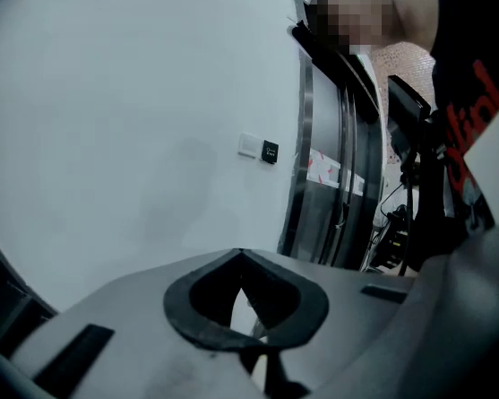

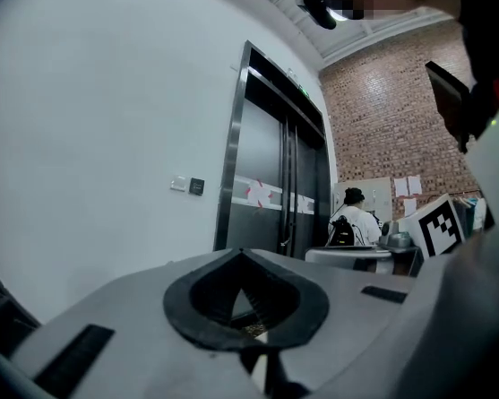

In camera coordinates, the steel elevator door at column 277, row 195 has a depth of 1545 millimetres.
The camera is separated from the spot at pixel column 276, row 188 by 1536 millimetres.
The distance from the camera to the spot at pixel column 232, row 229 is 1137 millimetres.
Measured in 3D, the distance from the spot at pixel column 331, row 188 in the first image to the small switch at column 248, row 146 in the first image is 1071 millimetres.
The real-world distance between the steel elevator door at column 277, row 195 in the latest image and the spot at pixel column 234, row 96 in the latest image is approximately 1104 millimetres.
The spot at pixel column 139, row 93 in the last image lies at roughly 502 millimetres from the camera.
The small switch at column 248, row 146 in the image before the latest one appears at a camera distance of 528 millimetres.
